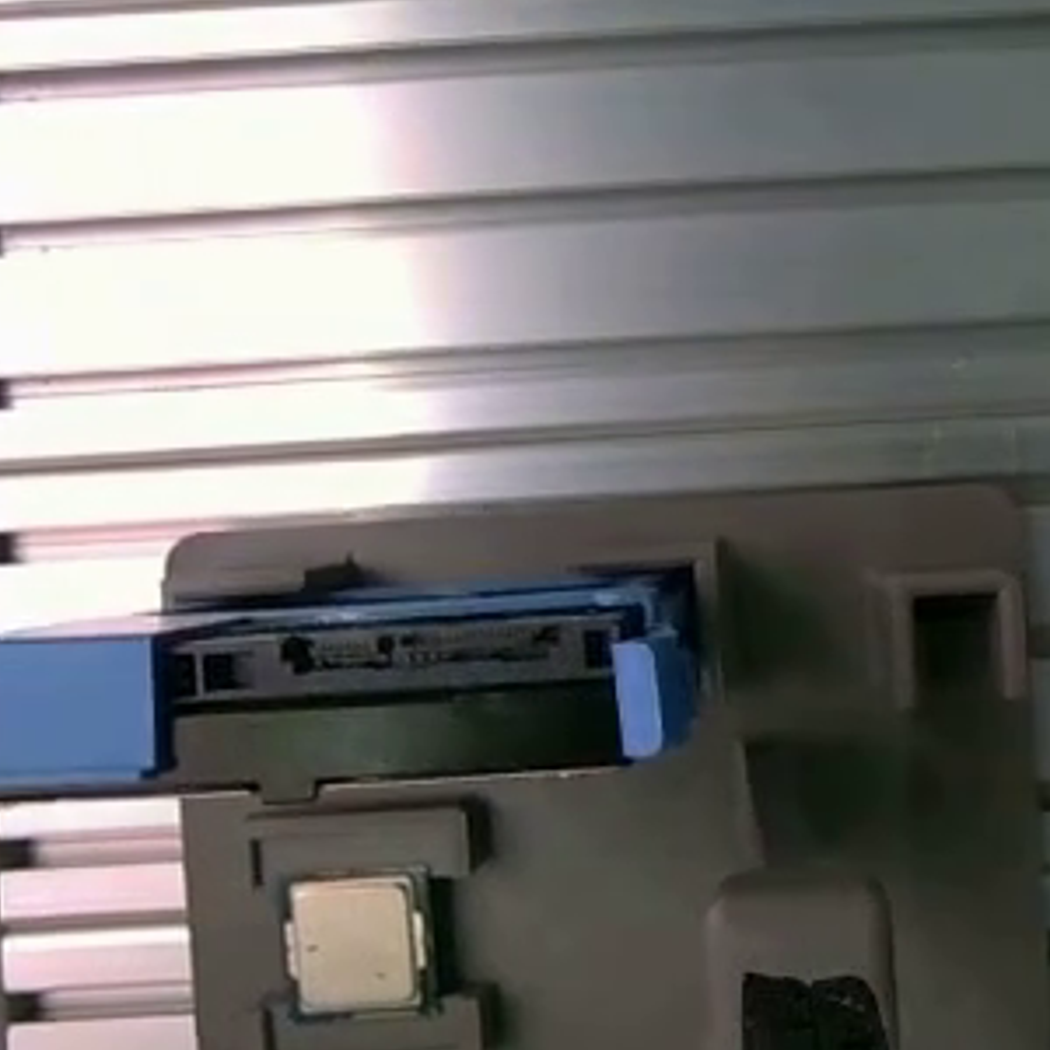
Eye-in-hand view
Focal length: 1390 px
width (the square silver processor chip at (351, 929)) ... 1.3 inches
